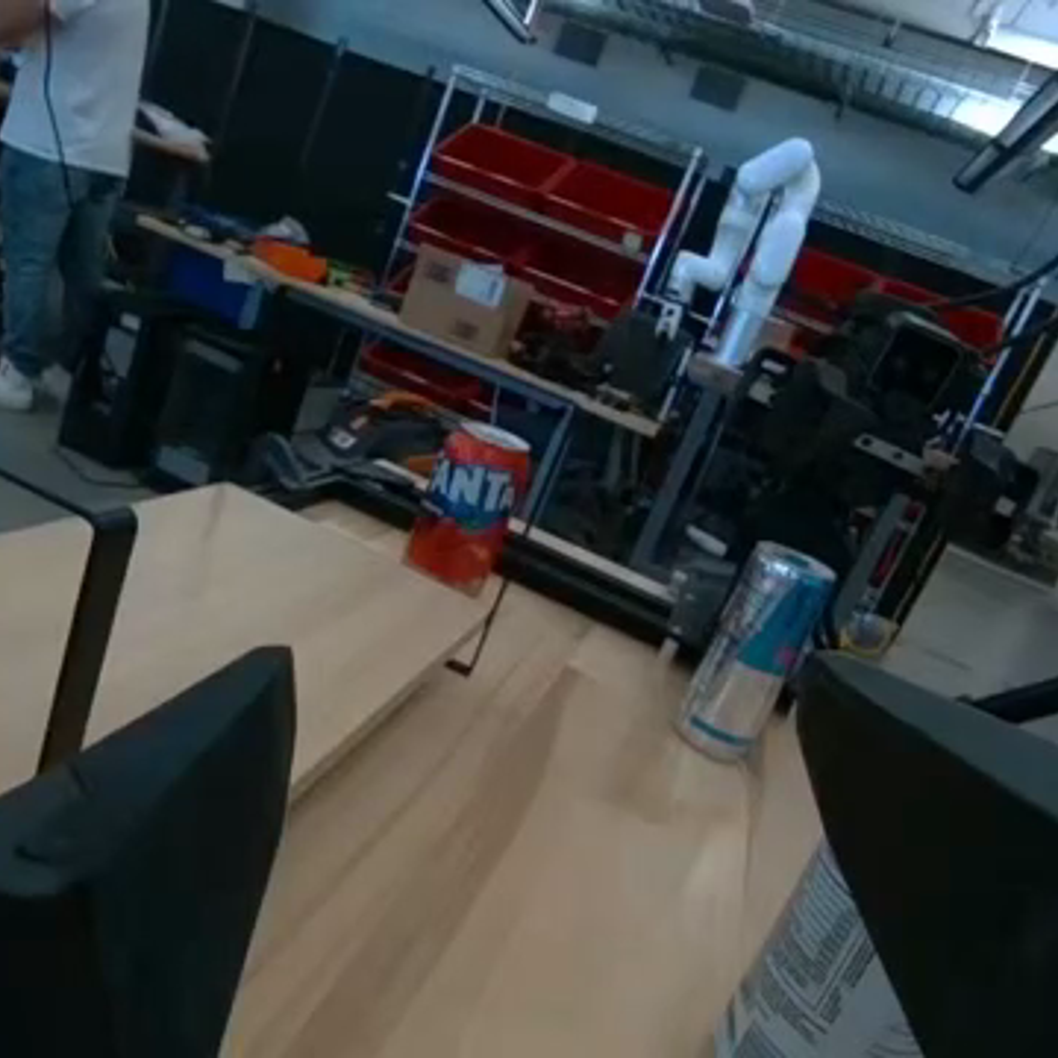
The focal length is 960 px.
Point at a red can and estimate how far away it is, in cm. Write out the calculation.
Location: (483, 468)
Edges: (427, 489), (506, 519)
Span in pixels = √((506 - 427)² + (519 - 489)²) = 85 px
True span ≈ 6.1 cm
Depth = focal length × true span / span in pixels = 960 × 6.1 / 85 = 68.9 cm
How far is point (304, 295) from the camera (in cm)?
300.7
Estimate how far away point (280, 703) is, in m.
0.095
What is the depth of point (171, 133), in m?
3.564
